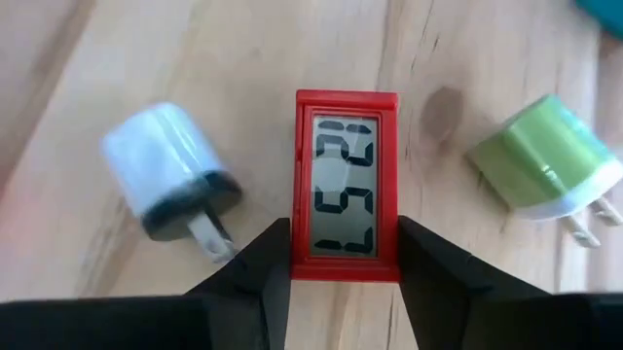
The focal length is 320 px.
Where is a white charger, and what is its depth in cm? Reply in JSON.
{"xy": [167, 174], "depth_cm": 9.2}
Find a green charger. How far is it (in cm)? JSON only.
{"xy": [545, 159], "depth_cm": 10.1}
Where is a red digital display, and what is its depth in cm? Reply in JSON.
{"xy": [347, 185], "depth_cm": 10.4}
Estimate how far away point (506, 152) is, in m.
0.107
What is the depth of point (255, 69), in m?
0.135
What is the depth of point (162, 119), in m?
0.097
